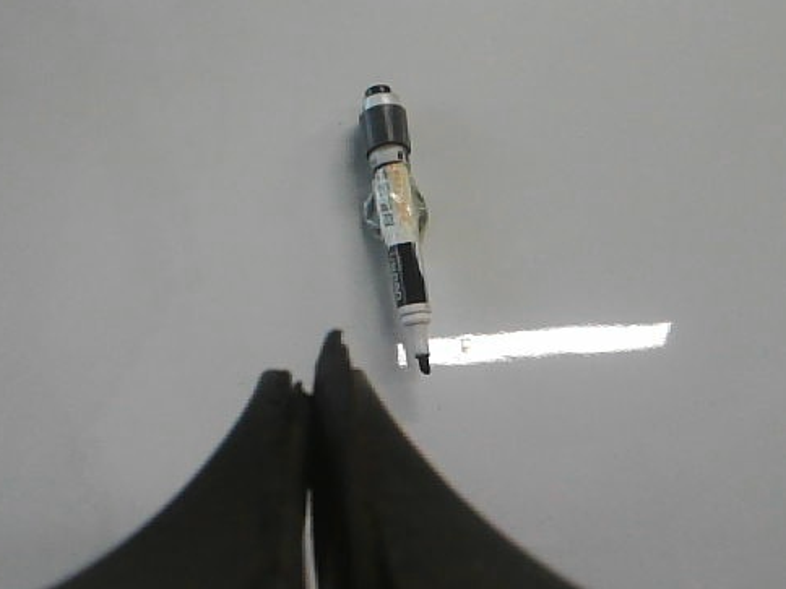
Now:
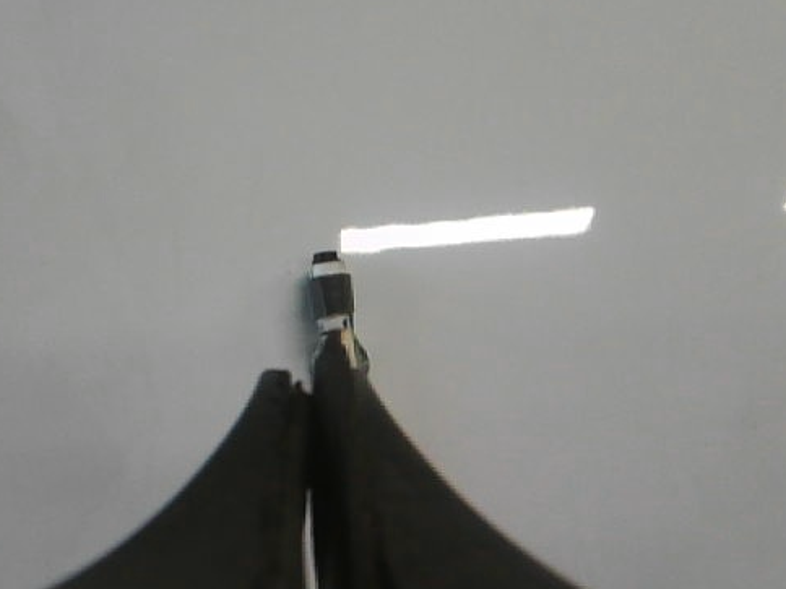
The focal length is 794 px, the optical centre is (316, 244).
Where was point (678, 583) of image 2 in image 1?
[785, 447]
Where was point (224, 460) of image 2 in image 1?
on the gripper
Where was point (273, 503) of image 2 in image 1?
on the gripper
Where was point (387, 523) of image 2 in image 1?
on the gripper
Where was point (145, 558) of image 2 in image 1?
on the gripper
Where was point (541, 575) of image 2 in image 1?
on the gripper
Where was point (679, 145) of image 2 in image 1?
out of view
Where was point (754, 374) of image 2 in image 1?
out of view
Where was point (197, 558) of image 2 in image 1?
on the gripper
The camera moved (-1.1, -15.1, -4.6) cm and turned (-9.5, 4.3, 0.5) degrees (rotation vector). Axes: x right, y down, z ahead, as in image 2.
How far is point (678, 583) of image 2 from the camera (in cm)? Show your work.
Same point in image 1: (785, 447)
Lens distortion: small
Without the rotation = (785, 447) rotated by (9.5, -4.3, -0.5) degrees = (698, 303)
Shift in y = 303 − 583 = -280 px
Pixels from centre = 303 − 244 = 59 px
Depth = (focal length × move down − pixels from centre × move ahead) ÷ shift = (794 × (-15.1) − 59 × (-4.6)) ÷ (-280) = (-11989.4 − (-271.4)) ÷ (-280) = -11718 ÷ (-280) = 41.9 cm
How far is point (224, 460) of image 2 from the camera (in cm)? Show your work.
Same point in image 1: it moves with the camera, so can't triangulate
Depth ≈ 9.4 cm
